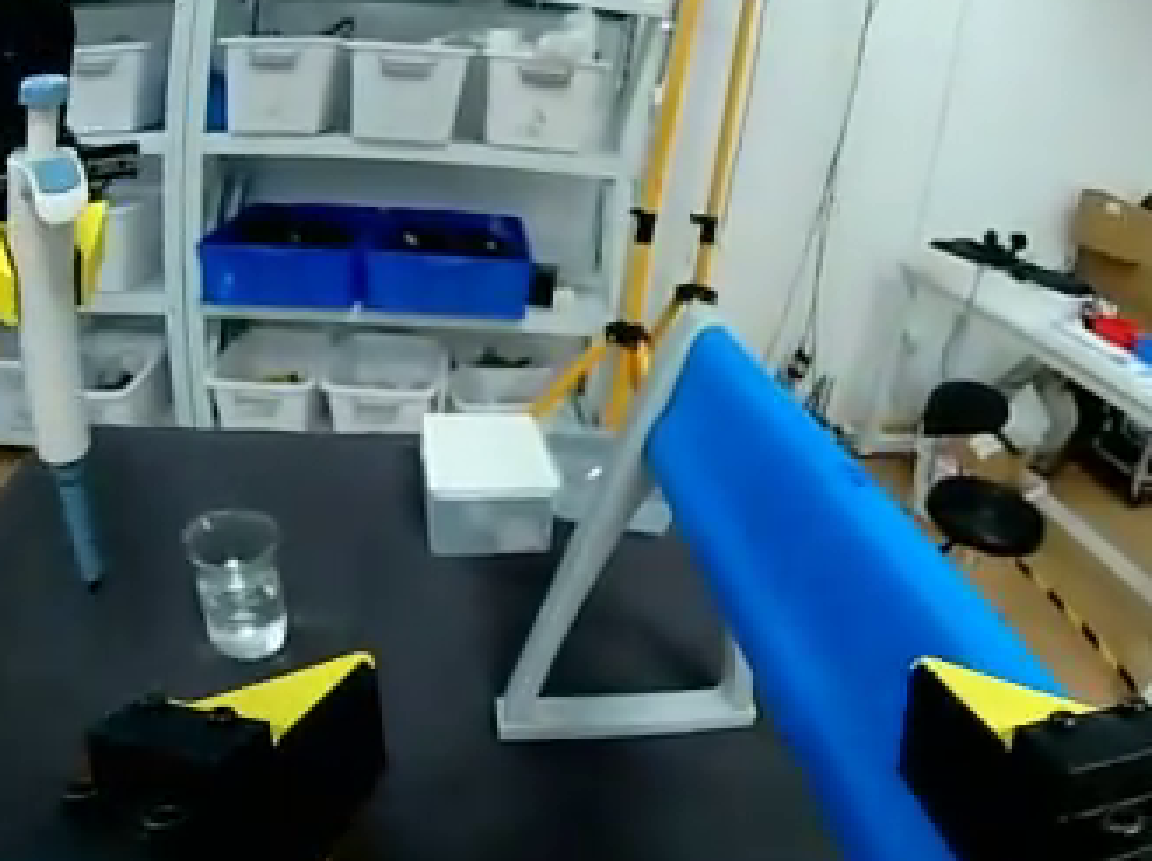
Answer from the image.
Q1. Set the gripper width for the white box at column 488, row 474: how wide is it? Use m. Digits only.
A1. 0.104

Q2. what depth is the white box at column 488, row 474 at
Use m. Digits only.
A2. 0.575

